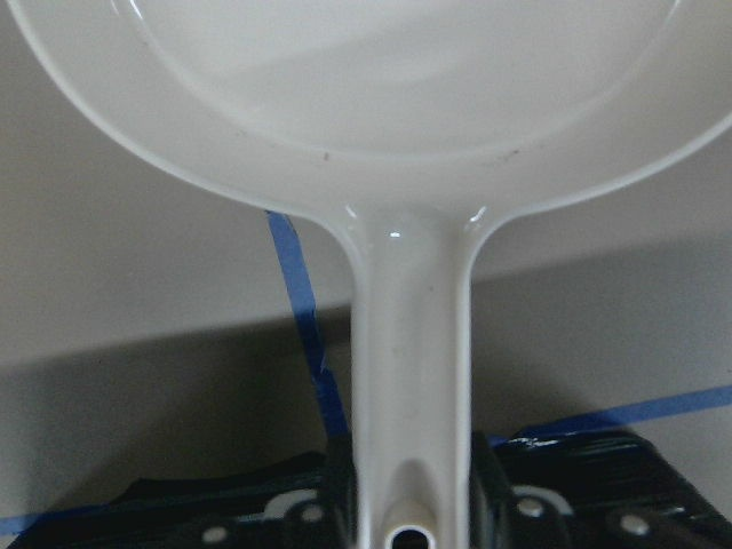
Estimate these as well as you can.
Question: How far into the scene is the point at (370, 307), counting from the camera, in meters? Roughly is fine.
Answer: around 0.14 meters

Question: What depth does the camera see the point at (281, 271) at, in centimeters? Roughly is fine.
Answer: around 22 centimeters

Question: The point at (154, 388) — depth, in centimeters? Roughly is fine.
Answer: around 23 centimeters

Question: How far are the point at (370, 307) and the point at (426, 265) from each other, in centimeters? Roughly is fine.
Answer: around 2 centimeters

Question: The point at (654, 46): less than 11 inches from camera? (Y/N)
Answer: Y

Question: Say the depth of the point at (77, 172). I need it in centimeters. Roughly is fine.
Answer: around 20 centimeters

